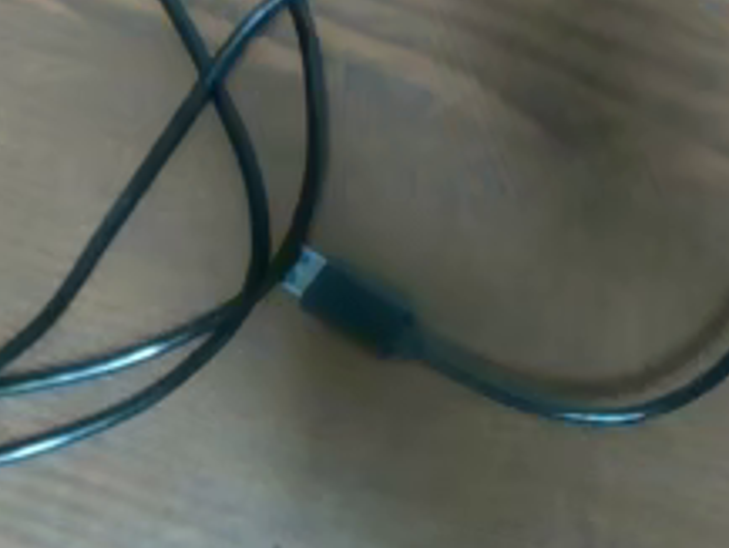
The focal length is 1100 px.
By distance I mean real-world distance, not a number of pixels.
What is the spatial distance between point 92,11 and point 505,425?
0.167 meters

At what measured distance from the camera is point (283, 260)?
0.990 ft

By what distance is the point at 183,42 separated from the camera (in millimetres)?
323

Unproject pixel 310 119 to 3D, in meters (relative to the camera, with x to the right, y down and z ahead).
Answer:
(-0.015, -0.043, 0.314)

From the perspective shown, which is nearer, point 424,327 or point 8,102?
point 424,327

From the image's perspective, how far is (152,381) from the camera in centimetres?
29.5

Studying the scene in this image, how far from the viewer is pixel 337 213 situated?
1.008ft

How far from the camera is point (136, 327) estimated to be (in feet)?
0.981

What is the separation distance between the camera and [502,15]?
32.4cm

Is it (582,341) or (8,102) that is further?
(8,102)

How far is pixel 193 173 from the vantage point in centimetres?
31.1

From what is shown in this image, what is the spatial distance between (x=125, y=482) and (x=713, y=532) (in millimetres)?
156

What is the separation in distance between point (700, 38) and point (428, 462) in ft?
0.485

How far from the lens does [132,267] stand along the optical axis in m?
0.304

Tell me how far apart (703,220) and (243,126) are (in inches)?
5.20

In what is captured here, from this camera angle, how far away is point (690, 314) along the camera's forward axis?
0.297 metres

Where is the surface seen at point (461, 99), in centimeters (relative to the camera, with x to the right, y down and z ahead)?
(2.8, -4.9, 31.6)

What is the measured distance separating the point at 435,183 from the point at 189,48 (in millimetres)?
80

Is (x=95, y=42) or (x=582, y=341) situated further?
(x=95, y=42)

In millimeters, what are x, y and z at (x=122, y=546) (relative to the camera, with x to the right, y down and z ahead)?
(-62, 71, 283)
